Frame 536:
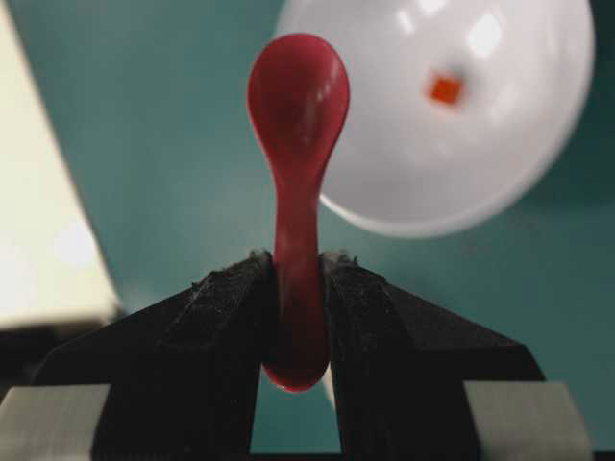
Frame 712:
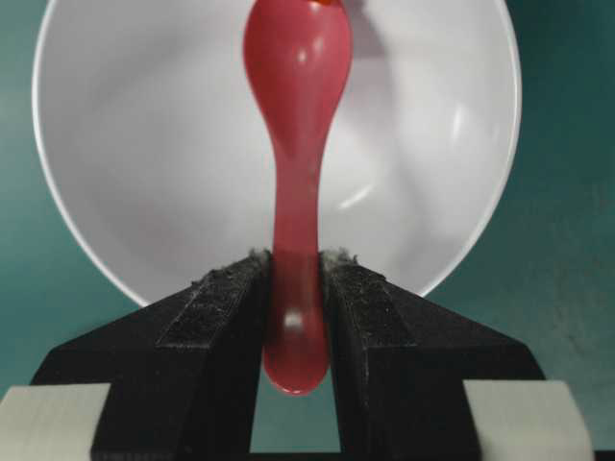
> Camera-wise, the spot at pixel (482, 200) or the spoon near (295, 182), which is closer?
The spoon near (295, 182).
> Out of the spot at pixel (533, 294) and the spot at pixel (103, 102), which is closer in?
The spot at pixel (103, 102).
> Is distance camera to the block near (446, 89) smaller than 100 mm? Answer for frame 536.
Nope.
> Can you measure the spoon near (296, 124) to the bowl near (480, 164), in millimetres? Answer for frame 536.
148 mm.
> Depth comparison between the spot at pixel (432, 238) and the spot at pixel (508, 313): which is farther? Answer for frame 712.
The spot at pixel (508, 313).
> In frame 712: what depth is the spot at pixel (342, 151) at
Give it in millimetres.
234 mm.
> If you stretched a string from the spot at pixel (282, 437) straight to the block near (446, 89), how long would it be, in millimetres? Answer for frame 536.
259 mm.
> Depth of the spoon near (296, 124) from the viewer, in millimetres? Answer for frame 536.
168 mm.
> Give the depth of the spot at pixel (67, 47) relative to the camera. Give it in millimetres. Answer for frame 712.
193 mm.
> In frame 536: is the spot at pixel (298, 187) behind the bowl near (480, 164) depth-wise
Nope.
